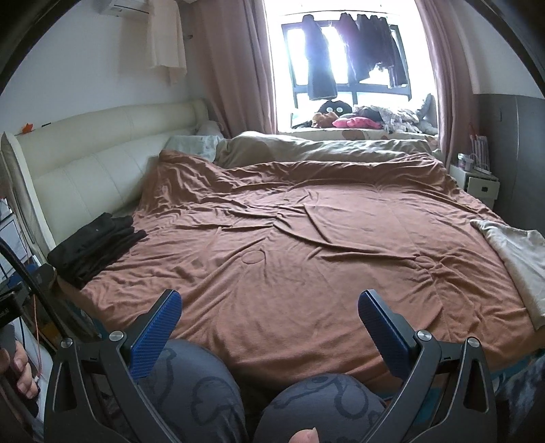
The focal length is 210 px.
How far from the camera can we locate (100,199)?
0.902m

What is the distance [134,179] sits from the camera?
1.103 metres

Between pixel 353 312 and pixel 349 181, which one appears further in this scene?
pixel 349 181

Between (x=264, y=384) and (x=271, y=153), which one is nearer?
(x=264, y=384)

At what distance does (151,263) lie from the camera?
456 millimetres

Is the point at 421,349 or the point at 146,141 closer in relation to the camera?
the point at 421,349

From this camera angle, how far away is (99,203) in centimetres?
89.8

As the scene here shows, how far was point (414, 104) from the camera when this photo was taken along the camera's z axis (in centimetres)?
137.9

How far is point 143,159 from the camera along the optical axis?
1.169m

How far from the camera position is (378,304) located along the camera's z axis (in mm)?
82

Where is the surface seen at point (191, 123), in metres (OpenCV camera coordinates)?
(-0.667, -0.936, 1.635)

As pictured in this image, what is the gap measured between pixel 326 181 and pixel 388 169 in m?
0.270

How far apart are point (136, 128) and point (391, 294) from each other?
1.604 meters

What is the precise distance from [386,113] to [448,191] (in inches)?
47.62

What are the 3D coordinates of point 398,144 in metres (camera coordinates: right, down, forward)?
(0.704, -0.458, 0.924)

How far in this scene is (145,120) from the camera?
1209 mm

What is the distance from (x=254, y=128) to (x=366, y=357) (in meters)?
1.716
